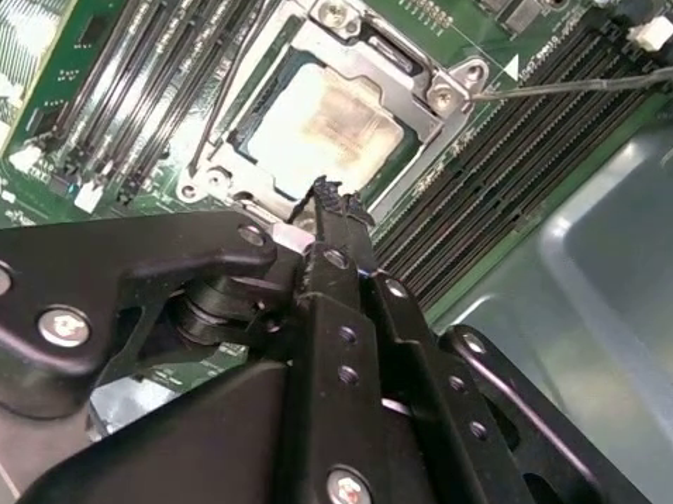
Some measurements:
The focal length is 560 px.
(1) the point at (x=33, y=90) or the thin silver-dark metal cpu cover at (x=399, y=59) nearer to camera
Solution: The point at (x=33, y=90).
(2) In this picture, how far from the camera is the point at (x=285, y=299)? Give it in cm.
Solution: Approximately 11.4 cm.
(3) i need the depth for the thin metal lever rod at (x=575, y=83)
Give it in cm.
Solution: Approximately 19.4 cm.
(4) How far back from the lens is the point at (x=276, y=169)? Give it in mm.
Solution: Approximately 197 mm.
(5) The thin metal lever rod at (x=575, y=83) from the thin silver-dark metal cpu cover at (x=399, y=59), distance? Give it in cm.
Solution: Approximately 6.1 cm.
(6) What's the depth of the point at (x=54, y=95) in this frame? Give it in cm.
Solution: Approximately 16.4 cm.
